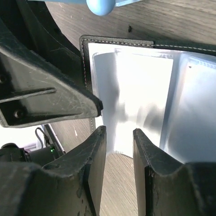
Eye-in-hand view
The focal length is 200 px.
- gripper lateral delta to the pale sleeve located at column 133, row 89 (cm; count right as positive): 1.1
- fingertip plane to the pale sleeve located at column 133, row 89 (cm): 2.0
